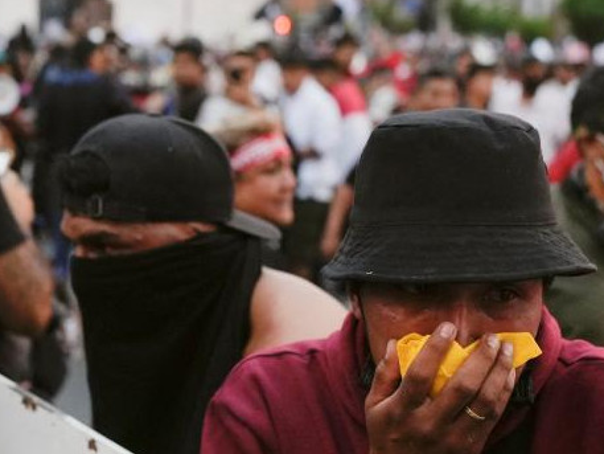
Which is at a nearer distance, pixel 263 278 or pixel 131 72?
pixel 263 278

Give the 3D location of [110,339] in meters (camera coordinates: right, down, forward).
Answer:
(-0.39, 0.23, 3.06)

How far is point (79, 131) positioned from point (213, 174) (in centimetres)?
890

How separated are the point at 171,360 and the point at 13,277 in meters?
0.90

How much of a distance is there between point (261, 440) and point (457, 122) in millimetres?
463

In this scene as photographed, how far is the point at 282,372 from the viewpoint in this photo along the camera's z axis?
1.98 m

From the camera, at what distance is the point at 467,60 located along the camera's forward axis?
17172 mm

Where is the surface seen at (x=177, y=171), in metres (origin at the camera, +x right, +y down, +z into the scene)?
(-0.25, -0.11, 3.03)

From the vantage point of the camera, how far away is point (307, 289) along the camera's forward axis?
2.98 metres

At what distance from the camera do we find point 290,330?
2839 millimetres

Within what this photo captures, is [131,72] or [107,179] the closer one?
[107,179]

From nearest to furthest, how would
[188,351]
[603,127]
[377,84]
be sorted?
[188,351]
[603,127]
[377,84]

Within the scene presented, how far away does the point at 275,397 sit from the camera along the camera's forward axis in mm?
1950

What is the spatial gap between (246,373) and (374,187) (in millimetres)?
318

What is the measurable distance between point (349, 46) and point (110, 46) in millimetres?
2292

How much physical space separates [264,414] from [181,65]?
443 inches

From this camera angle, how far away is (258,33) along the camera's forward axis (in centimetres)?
3064

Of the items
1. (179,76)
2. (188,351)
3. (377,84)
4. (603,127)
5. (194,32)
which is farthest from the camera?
(194,32)

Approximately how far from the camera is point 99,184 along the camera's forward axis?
303 centimetres

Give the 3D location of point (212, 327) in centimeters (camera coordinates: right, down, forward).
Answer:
(-17, 19, 295)

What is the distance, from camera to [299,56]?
1149 centimetres

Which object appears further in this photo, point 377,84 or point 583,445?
point 377,84

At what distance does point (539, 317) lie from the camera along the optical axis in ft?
6.27
